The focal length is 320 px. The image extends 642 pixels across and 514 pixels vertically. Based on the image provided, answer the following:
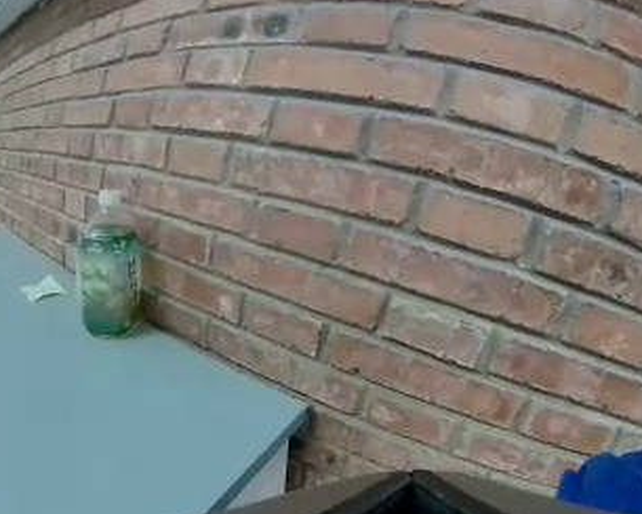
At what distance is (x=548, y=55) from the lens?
23.7cm

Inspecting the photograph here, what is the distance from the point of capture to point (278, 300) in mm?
399

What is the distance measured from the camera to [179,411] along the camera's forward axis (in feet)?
1.13

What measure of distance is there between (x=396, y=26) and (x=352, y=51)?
2.09 inches

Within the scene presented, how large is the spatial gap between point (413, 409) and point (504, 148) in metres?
0.30

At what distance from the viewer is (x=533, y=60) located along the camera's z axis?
0.24 meters

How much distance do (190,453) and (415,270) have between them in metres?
0.30

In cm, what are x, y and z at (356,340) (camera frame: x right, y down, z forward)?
(3.8, 9.4, 35.3)

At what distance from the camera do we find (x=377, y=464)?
0.36 meters

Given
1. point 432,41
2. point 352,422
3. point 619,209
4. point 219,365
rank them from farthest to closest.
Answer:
point 219,365 → point 352,422 → point 432,41 → point 619,209

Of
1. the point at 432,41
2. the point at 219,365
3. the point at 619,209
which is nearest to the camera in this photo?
the point at 619,209

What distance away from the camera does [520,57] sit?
0.25 meters

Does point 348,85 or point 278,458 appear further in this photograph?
point 278,458

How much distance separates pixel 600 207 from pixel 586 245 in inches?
1.55

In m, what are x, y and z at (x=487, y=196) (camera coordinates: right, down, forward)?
(0.153, -0.062, 0.276)

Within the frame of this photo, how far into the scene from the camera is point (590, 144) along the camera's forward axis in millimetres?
225

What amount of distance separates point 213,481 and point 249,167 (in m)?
0.34

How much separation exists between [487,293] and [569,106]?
201mm

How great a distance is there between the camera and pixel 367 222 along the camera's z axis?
33.7 centimetres

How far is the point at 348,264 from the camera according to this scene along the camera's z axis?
1.148 feet

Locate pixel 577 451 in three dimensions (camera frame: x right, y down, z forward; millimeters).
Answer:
(281, 216, 236)

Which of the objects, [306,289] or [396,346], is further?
[306,289]

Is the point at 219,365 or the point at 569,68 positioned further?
the point at 219,365
